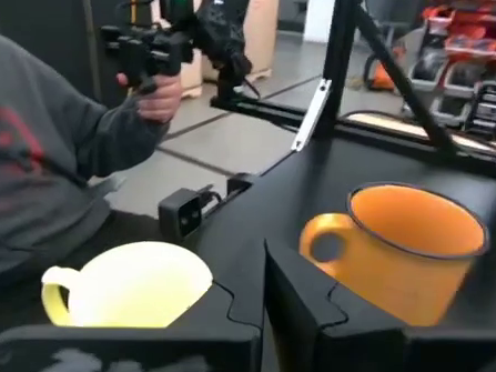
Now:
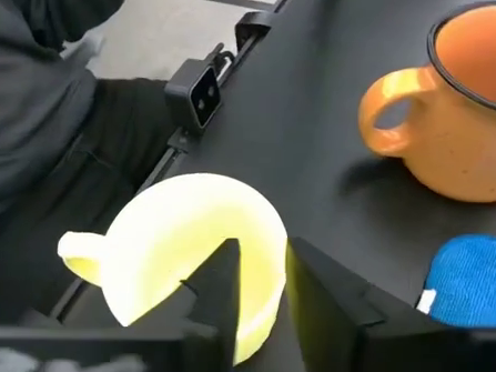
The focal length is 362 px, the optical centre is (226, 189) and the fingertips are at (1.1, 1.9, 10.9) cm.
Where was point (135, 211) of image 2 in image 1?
[112, 260]
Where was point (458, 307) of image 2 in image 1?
out of view
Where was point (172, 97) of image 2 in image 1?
[163, 209]
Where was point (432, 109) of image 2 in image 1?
[350, 244]
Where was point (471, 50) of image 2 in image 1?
[376, 211]
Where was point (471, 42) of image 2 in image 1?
[376, 206]
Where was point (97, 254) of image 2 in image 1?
[71, 286]
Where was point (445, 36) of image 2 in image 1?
[358, 199]
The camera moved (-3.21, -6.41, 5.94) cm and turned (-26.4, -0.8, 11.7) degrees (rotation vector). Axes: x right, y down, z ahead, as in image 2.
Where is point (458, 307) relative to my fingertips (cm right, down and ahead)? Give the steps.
Same point in image 1: out of view, so can't triangulate
Depth ≈ 21.5 cm
Right of the camera ≈ 14.0 cm
Down from the camera ≈ 7.1 cm
From the fingertips = (right, down, depth) - fingertips = (14.0, 7.1, 21.5) - (1.1, 1.9, 10.9) = (12.9, 5.2, 10.6) cm
Between the fingers? no
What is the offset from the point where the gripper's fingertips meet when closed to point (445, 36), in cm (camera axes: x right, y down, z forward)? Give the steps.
Same point in image 1: (358, 199)
Lens distortion: small
Without the rotation = (358, 199) rotated by (26.4, 0.8, -11.7) degrees = (361, -11)
Shift in x = 361 - 445 = -84 px
Pixels from centre = 361 - 226 = 135 px
Depth = (focal length × move right - pixels from centre × move ahead) / shift = (362 × (-3.21) - 135 × 5.94) / (-84) = (-1162.02 - 801.9) / (-84) = -1963.92 / (-84) = 23.4 cm
Right of the camera ≈ 14.4 cm
Down from the camera ≈ -10.0 cm
From the fingertips = (right, down, depth) - fingertips = (14.4, -10.0, 23.4) - (1.1, 1.9, 10.9) = (13.3, -11.9, 12.5) cm
Between the fingers? no
